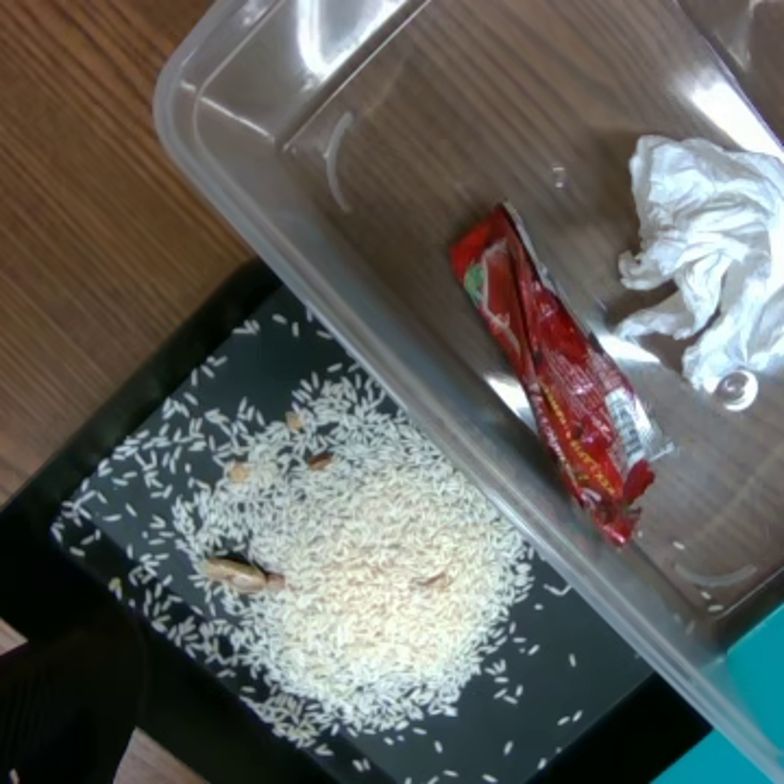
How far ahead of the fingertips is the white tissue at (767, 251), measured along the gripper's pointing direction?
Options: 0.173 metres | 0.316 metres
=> 0.173 metres
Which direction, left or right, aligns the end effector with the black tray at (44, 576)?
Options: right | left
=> left
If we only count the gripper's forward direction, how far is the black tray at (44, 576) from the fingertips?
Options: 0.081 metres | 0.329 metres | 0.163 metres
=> 0.163 metres
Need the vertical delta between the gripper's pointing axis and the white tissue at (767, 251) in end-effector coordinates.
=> up by 0.009 metres
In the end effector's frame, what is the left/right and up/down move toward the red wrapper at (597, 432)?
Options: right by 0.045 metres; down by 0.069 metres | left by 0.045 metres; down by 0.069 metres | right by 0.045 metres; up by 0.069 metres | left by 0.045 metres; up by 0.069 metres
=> right by 0.045 metres; down by 0.069 metres
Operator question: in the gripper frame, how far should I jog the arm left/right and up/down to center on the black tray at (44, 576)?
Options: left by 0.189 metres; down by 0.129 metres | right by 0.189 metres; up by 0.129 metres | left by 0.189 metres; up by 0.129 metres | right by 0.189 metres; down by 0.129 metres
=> left by 0.189 metres; down by 0.129 metres
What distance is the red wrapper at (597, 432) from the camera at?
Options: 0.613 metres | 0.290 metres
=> 0.290 metres
